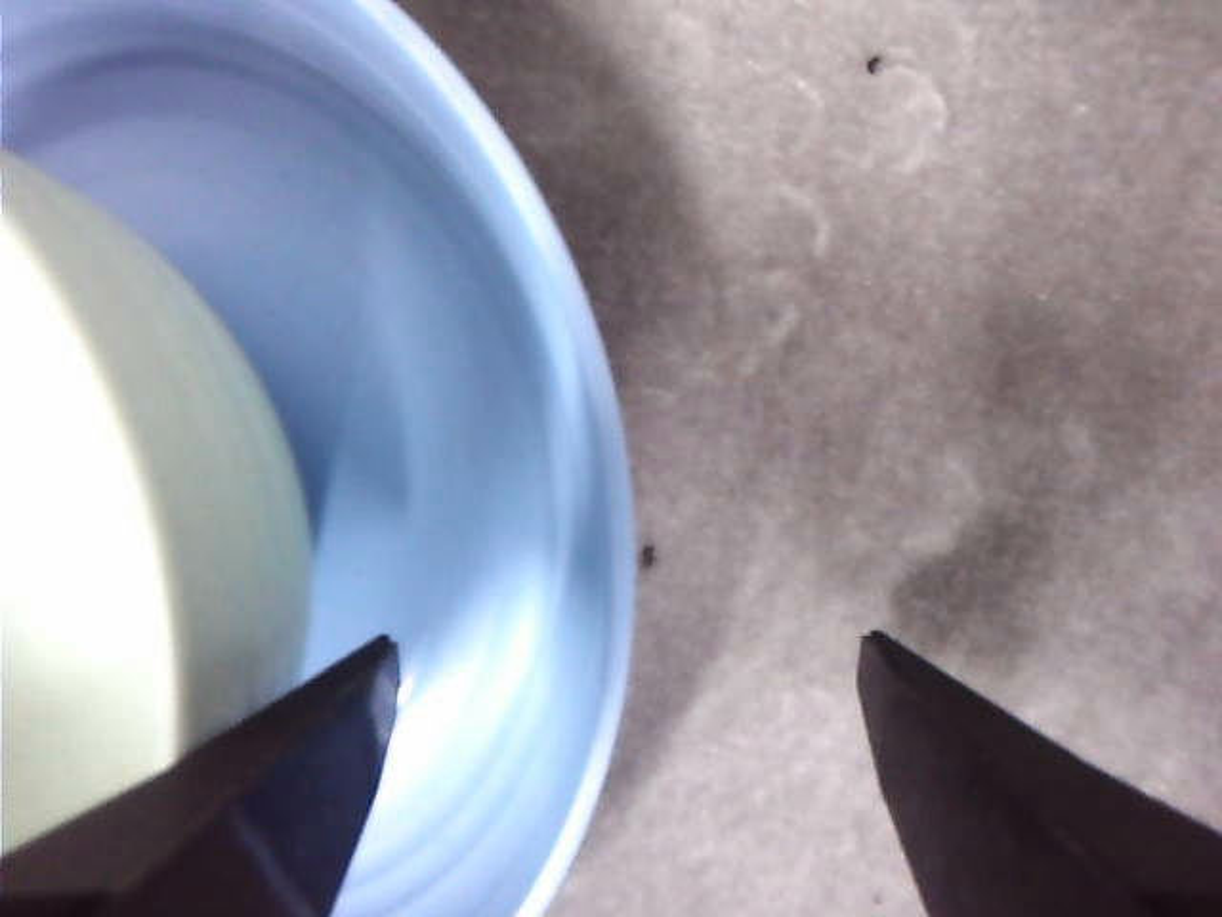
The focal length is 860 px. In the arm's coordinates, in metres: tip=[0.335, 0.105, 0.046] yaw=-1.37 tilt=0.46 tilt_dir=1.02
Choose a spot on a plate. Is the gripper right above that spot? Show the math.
Plate: pixel (302, 153)
Where the gripper would land: (633, 662)
Offset right in the picture ≈ -0.066 m
Offset up in the picture ≈ 0.080 m
Picture right, in the arm's axes = (cos(yaw), sin(yaw)) = (cos(-1.37), sin(-1.37)) = (0.199, -0.980)
Picture up, in the arm's axes = (-sin(yaw), cos(yaw)) = (0.980, 0.199)
Move = offset right × picture right + offset up × picture up = -0.066 × (0.199, -0.980) + 0.080 × (0.980, 0.199) = (0.065, 0.081) m
New position = tip + move = (0.335, 0.105) + (0.065, 0.081) = (0.400, 0.186) m
Distance to move = √(0.065² + 0.081²) = 0.104 m
Lined up (within 0.02 m)? 0.104 ≥ 0.02, so no
